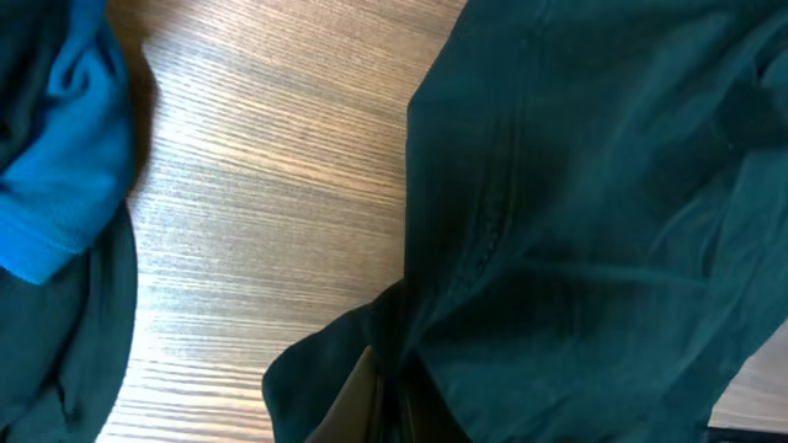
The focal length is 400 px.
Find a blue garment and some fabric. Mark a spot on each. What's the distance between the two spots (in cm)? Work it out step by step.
Blue garment: at (67, 180), depth ≈ 17.2 cm
Fabric: at (586, 303), depth ≈ 26.6 cm
Gap in the image plane ≈ 28.1 cm
Depth gap = 26.6 - 17.2 = 9.4 cm
Distance = √(gap in the image plane² + depth gap²) = √(28.1² + 9.4²) = 29.6 cm
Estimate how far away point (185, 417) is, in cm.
24.2
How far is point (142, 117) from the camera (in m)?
0.20
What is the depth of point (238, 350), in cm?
24.1
